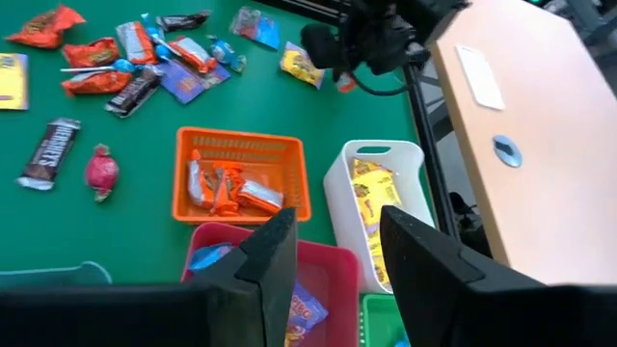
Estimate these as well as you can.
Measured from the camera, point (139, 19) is 47.2 cm away.
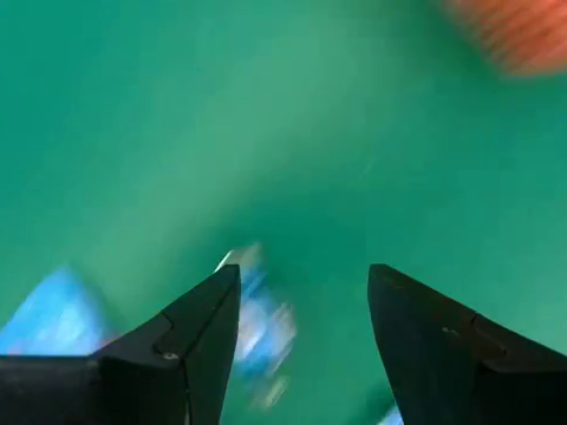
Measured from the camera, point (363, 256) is 20.9 cm away.
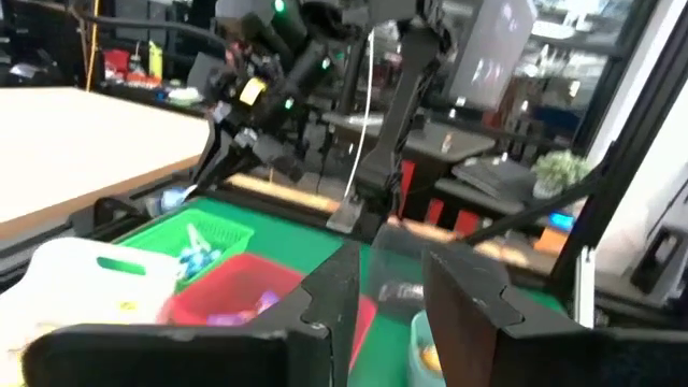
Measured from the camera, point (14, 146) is 68.2 cm away.
